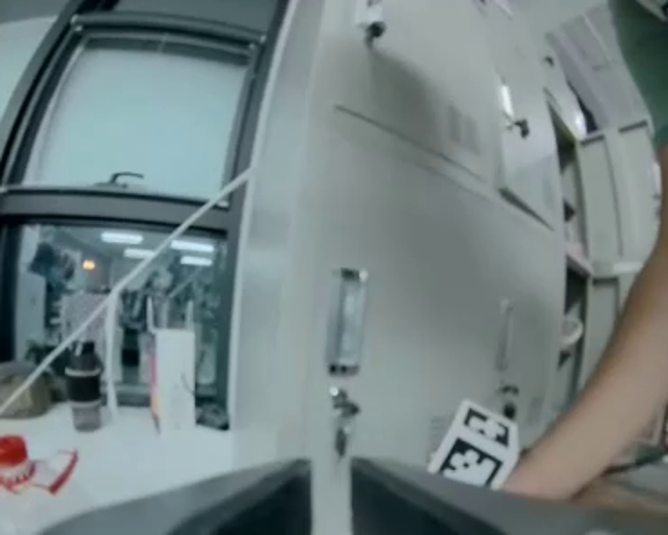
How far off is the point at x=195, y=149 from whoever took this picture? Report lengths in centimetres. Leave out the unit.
90.2
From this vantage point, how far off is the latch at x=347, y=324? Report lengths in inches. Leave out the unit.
10.1
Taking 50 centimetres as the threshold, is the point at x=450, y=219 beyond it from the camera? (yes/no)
no
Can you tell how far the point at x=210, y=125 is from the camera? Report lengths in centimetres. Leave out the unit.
93.4
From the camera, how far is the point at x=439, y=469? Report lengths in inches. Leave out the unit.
8.0
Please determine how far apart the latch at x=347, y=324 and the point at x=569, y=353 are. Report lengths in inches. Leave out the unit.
32.0
